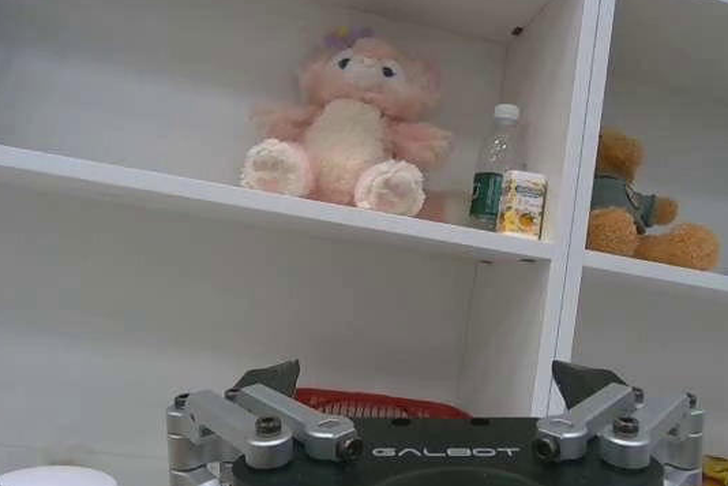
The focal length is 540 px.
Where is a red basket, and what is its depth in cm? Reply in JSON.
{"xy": [351, 404], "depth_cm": 74.9}
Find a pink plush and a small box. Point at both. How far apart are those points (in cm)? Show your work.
Pink plush: pixel (355, 148), depth ≈ 63.5 cm
Small box: pixel (524, 189), depth ≈ 60.6 cm
Difference across the image ≈ 20.1 cm
Depth difference = 63.5 − 60.6 = 2.9 cm
Distance = √(difference across the image² + depth difference²) = √(20.1² + 2.9²) = 20.3 cm
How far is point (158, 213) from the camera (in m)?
0.720
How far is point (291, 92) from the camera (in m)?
0.763
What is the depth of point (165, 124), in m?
0.728
